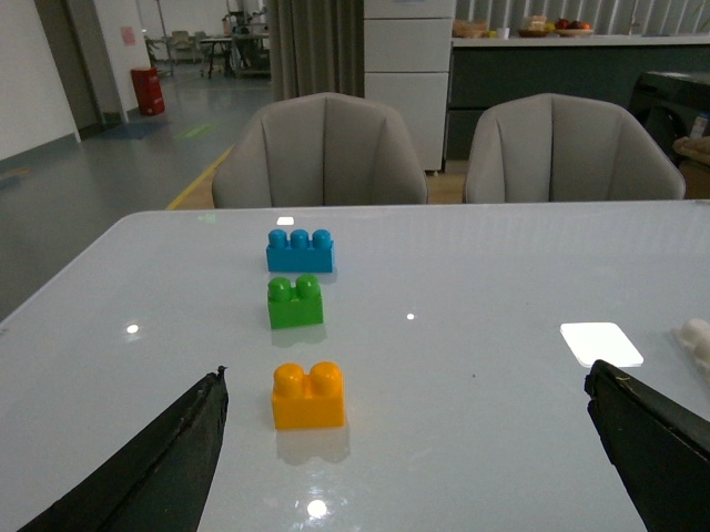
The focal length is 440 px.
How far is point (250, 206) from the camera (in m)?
1.031
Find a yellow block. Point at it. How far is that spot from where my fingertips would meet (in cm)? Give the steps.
Where the fingertips would meet: pixel (394, 365), depth ≈ 10.2 cm
Yellow block: pixel (308, 397), depth ≈ 38.0 cm
Ahead = object depth − fingertip depth = 38.0 − 10.2 = 27.8 cm
Right of the fingertips ≈ -4.9 cm
Down from the fingertips ≈ 8.6 cm
Distance = √(ahead² + right² + down²) = √(27.8² + (-4.9)² + 8.6²) = 29.5 cm
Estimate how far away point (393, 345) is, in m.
0.506
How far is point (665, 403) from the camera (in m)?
0.082
